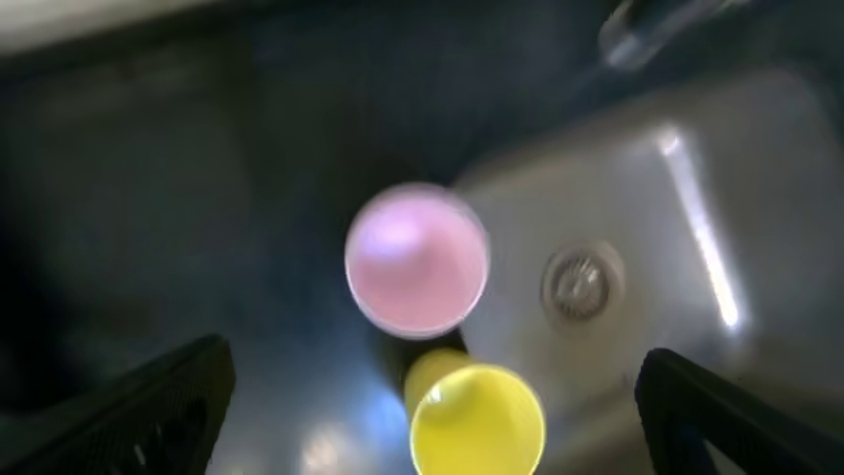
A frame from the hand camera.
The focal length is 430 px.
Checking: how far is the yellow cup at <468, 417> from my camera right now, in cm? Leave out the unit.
28.7
